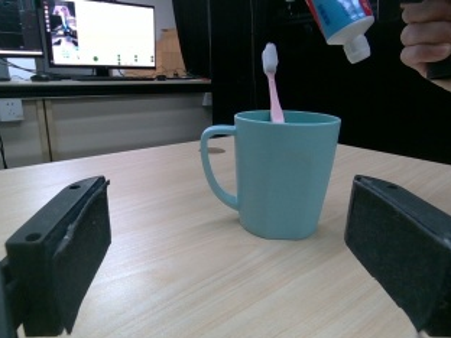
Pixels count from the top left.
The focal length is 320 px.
Which border of the image, right or left, is farther from the tube?
Options: left | right
Answer: left
If this image were a map with north pointing up, which of the tube or the handle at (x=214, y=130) would lie further north?
Options: the handle | the tube
Answer: the tube
In standard image pixel coordinates, would the check x(the teal mug) > x(the handle) pass?
Options: no | yes
Answer: yes
A person stands in front of the camera, facing it. Which of their hands, left or right, is nearer to the tube?
Options: right | left
Answer: left
